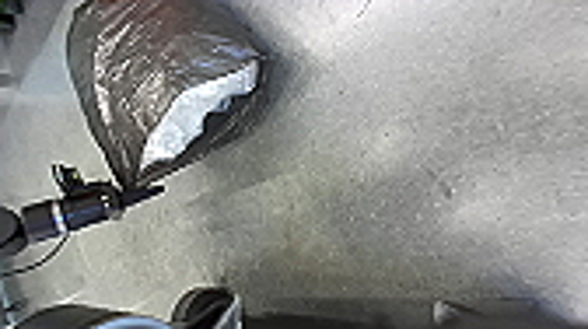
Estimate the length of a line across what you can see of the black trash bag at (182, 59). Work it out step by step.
True size ≈ 28.4 cm
Edges: (85, 108), (245, 28)
Apparent size = √((245 - 85)² + (108 - 28)²) = 179 px
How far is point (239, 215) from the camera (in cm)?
65.3
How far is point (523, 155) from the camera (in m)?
0.36
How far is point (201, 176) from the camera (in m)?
0.70
